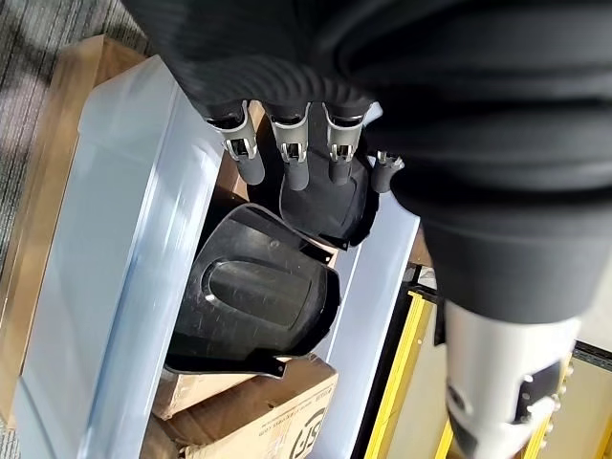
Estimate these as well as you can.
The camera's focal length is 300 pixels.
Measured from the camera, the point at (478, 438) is 74 millimetres away.
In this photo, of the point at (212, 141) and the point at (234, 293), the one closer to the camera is the point at (212, 141).
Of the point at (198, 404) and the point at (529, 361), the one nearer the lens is the point at (529, 361).
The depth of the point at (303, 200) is 328 millimetres.
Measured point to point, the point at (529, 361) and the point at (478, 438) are 26 millimetres apart.
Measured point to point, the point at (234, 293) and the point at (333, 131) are 179 millimetres apart.
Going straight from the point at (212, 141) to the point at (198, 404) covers 257 millimetres.
